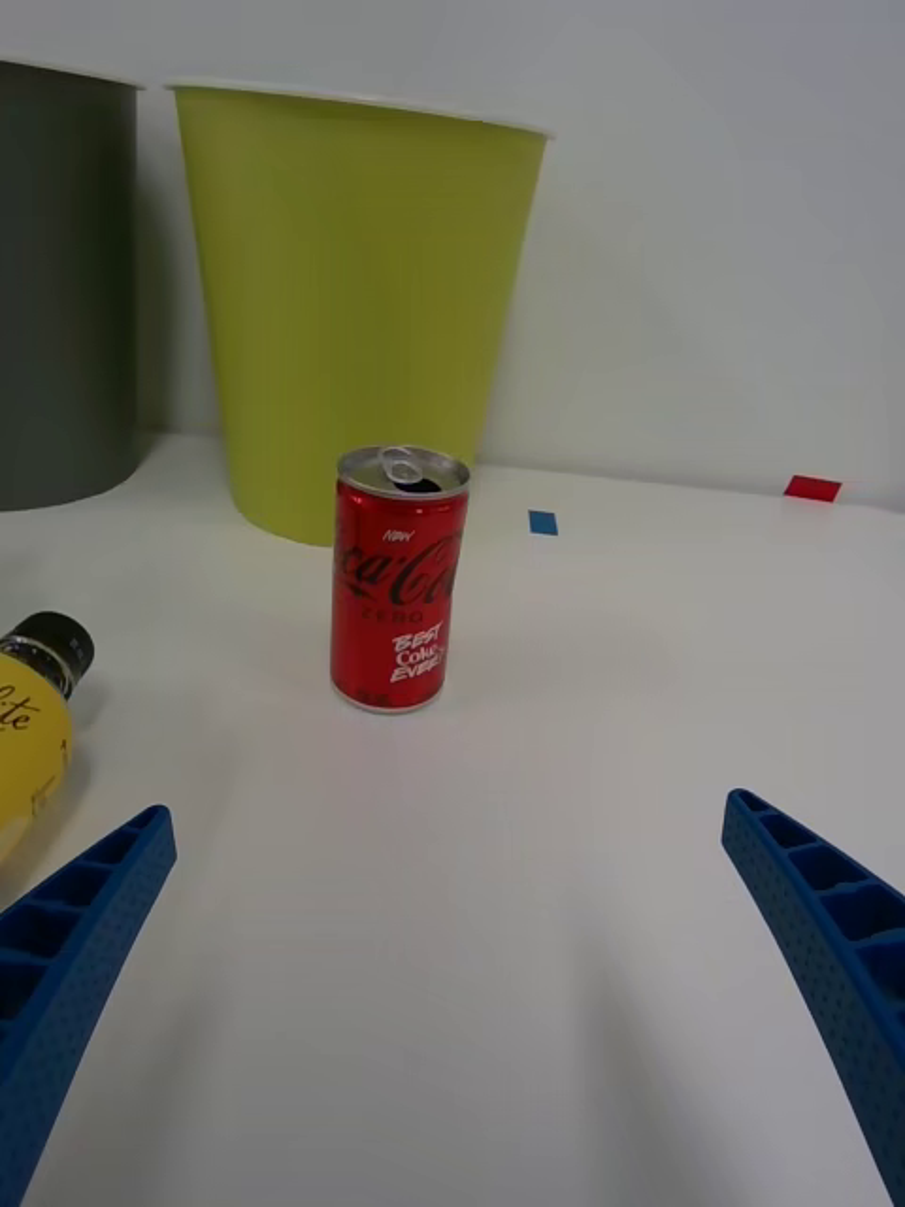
(1) How far is the gray bin @ [63, 285] from me, looking through this camera?
A) 274 millimetres
B) 398 millimetres
C) 189 millimetres
Solution: B
(2) Measure the straight-line distance from the yellow lemon bottle @ [29, 727] to the gray bin @ [63, 285].
A) 163 millimetres
B) 285 millimetres
C) 53 millimetres
D) 93 millimetres
Solution: B
(3) Do you know how wide the red can is?
A) 29 millimetres
B) 49 millimetres
Solution: B
